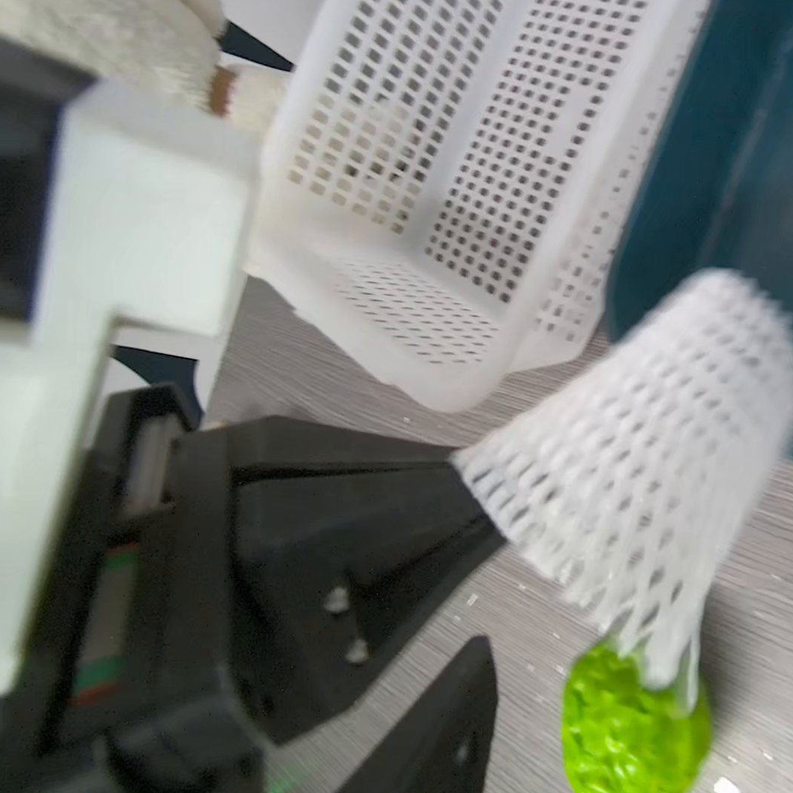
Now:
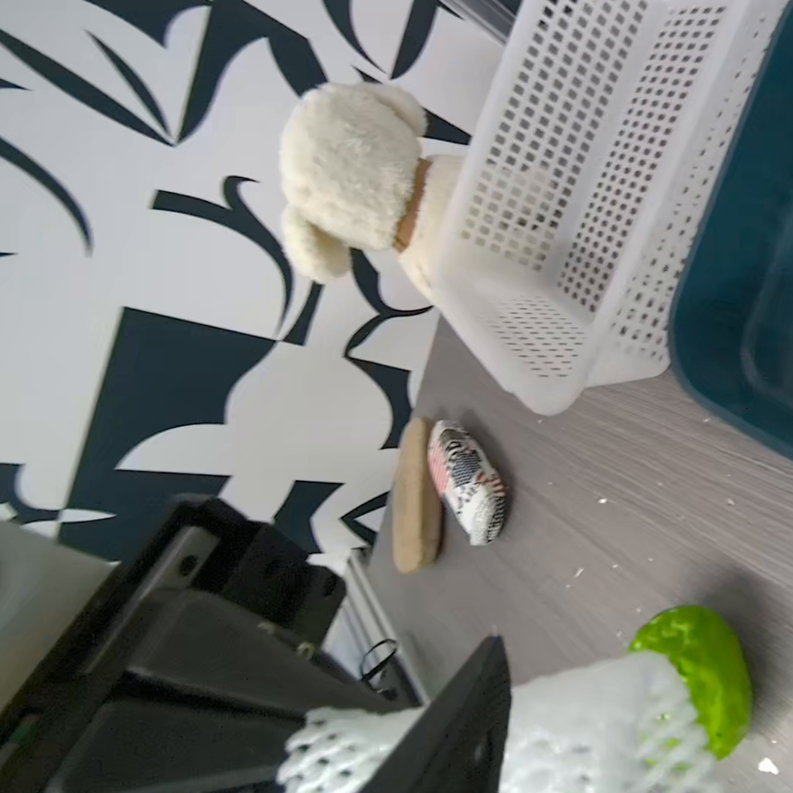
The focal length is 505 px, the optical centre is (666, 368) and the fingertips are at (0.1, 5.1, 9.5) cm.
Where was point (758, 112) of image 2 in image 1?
[705, 54]
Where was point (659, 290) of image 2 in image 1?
[587, 256]
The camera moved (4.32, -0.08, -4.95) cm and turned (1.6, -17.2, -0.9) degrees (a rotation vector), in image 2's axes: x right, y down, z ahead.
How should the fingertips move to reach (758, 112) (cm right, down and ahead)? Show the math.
In image 1: (705, 54)
Lens distortion: small
Corrected for the turn = (705, 54) rotated by (-1.6, 17.2, 0.9) degrees = (869, 53)
Shift in x = 869 − 758 = 111 px
Pixels from centre = 869 − 666 = 203 px
Depth = (focal length × move right − pixels from centre × move ahead) / shift = (505 × 4.32 − 203 × (-4.95)) / 111 = (2181.6 − (-1004.85)) / 111 = 3186.45 / 111 = 28.7 cm
Right of the camera ≈ 5.2 cm
Down from the camera ≈ -13.6 cm
From the fingertips = (right, down, depth) − fingertips = (5.2, -13.6, 28.7) − (0.1, 5.1, 9.5) = (5.1, -18.7, 19.2) cm
If I closed now, would that point be between the fingertips? no
